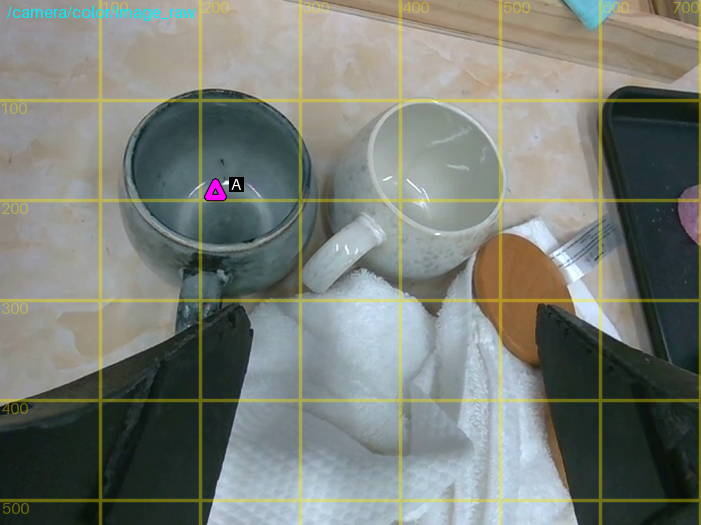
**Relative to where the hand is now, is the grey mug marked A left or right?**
left

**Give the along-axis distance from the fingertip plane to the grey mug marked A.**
13.7 centimetres

